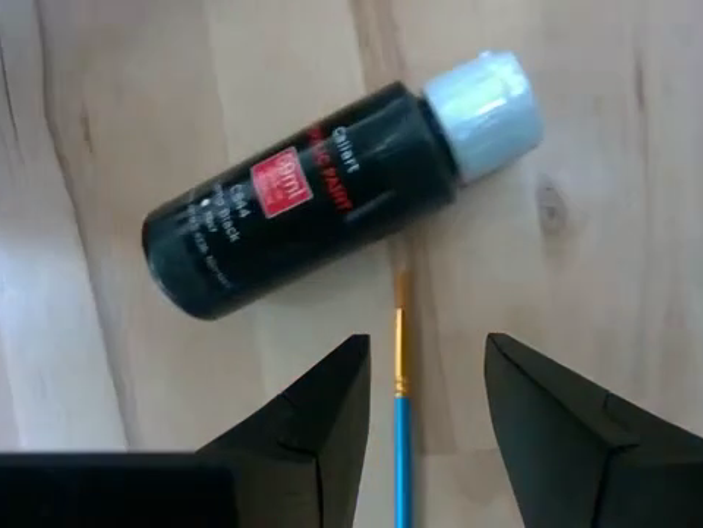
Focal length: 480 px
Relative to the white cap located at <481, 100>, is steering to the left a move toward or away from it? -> away from
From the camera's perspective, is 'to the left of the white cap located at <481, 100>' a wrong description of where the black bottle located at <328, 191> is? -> no
